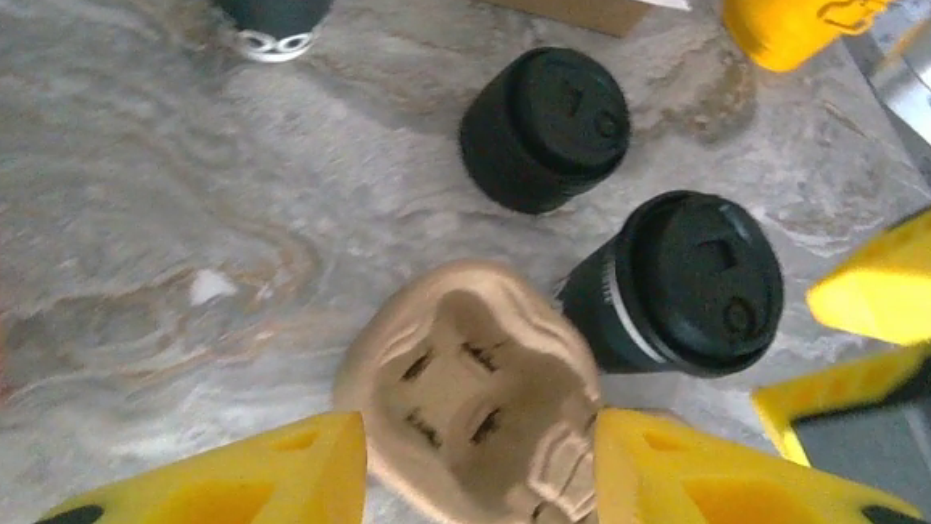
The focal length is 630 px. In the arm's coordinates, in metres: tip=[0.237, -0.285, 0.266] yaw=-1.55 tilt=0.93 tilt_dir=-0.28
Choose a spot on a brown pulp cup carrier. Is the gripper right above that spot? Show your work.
Brown pulp cup carrier: at (471, 381)
Where the gripper would land: (291, 478)
Error right in the picture ~ 0.079 m
Error up in the picture ~ 0.045 m
Picture right, in the arm's axes = (cos(yaw), sin(yaw)) = (cos(-1.55), sin(-1.55)) = (0.021, -1.000)
Picture up, in the arm's axes = (-sin(yaw), cos(yaw)) = (1.000, 0.021)
Move = error right * picture right + error up * picture up = 0.079 * (0.021, -1.000) + 0.045 * (1.000, 0.021) = (0.047, -0.078) m
Target = tip + move = (0.237, -0.285) + (0.047, -0.078) = (0.284, -0.363) m
Length of the move = sqrt(0.047**2 + (-0.078)**2) = 0.091 m
Lined up (within 0.02 m)? 0.091 >= 0.02, so no
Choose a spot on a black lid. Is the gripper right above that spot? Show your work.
Black lid: at (704, 287)
Where the gripper would land: (291, 478)
Error right in the picture ~ 0.156 m
Error up in the picture ~ 0.077 m
Picture right, in the arm's axes = (cos(yaw), sin(yaw)) = (cos(-1.55), sin(-1.55)) = (0.021, -1.000)
Picture up, in the arm's axes = (-sin(yaw), cos(yaw)) = (1.000, 0.021)
Move = error right * picture right + error up * picture up = 0.156 * (0.021, -1.000) + 0.077 * (1.000, 0.021) = (0.080, -0.154) m
Target = tip + move = (0.237, -0.285) + (0.080, -0.154) = (0.317, -0.439) m
Length of the move = sqrt(0.080**2 + (-0.154)**2) = 0.174 m
Lined up (within 0.02 m)? 0.174 >= 0.02, so no
